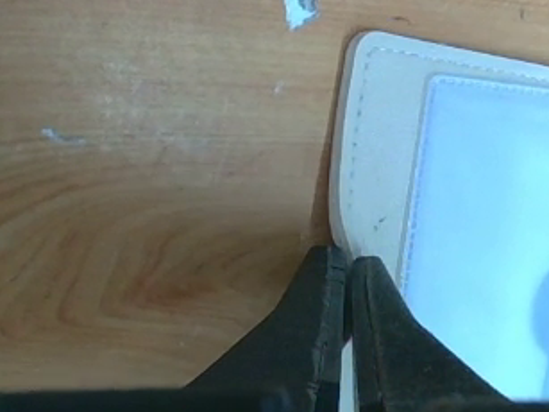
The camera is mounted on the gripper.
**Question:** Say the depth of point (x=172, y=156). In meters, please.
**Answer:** 0.134

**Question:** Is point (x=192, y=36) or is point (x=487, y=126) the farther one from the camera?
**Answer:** point (x=487, y=126)

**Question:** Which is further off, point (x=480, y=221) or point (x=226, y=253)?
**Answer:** point (x=480, y=221)

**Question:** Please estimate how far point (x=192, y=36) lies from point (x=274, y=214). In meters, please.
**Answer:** 0.036

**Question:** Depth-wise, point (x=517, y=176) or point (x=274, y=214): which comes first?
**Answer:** point (x=274, y=214)

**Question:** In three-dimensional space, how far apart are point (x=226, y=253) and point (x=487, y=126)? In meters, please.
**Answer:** 0.063

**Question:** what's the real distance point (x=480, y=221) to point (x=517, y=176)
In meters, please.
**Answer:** 0.014

